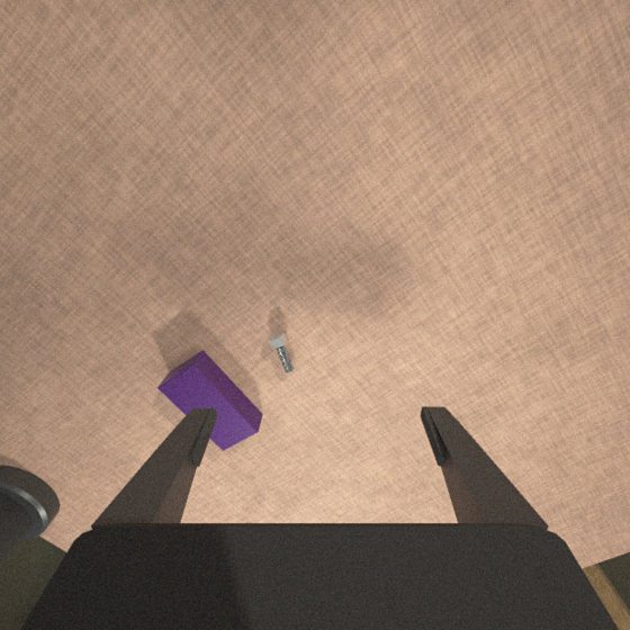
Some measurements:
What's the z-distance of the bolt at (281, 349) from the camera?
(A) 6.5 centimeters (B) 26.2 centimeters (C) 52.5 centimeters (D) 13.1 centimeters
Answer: B
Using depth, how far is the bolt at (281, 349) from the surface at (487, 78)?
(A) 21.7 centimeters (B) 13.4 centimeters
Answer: A
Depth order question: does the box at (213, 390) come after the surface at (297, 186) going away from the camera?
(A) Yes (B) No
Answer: A
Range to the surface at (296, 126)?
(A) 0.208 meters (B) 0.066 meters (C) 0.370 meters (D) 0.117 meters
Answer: A
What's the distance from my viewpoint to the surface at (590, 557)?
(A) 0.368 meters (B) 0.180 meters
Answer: A
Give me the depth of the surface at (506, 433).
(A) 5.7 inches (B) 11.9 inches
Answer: B
